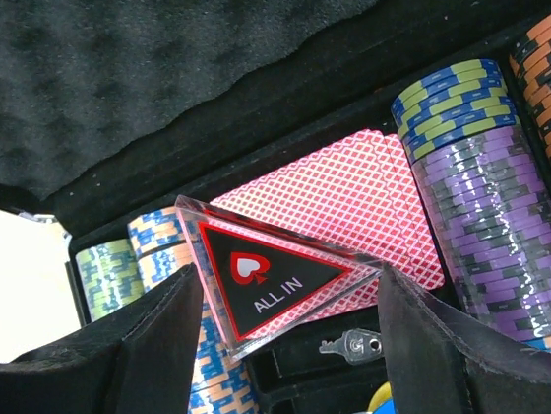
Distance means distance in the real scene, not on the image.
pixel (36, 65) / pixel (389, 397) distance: 19.5 cm
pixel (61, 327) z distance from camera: 31.4 cm
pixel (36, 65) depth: 17.0 cm
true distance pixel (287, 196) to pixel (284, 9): 7.5 cm
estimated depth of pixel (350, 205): 17.6 cm
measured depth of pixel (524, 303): 12.8 cm
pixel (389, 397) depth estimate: 17.6 cm
